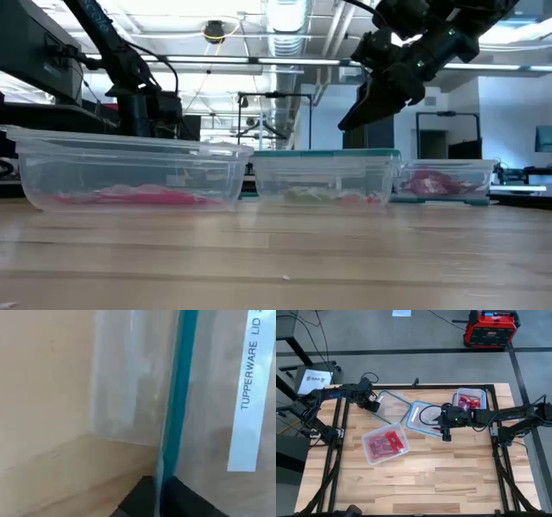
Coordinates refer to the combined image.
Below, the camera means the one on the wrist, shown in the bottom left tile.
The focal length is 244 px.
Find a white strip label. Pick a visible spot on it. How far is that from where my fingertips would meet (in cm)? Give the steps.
Where the fingertips would meet: pixel (160, 488), depth ≈ 11.0 cm
White strip label: pixel (252, 385), depth ≈ 9.2 cm
Forward = object depth - fingertip depth = 9.2 - 11.0 = -1.8 cm
Right of the fingertips ≈ 3.3 cm
Down from the fingertips ≈ -4.2 cm
Distance = √(forward² + right² + down²) = √((-1.8)² + 3.3² + (-4.2)²) = 5.6 cm
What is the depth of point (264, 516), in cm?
10.7
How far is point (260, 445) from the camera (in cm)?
9.8
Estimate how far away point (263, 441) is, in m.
0.097
